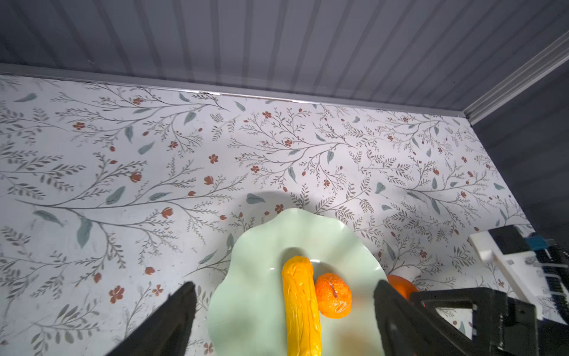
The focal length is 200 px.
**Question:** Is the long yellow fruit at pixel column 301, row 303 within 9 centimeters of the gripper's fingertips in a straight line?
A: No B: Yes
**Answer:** A

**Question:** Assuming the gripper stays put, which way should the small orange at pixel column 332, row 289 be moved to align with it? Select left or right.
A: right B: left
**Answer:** B

